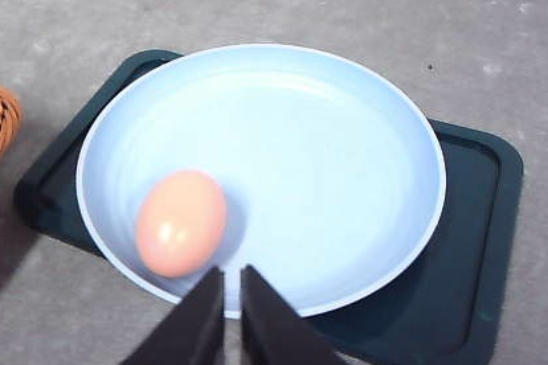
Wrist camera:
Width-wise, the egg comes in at four centimetres.
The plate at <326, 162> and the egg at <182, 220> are eleven centimetres apart.
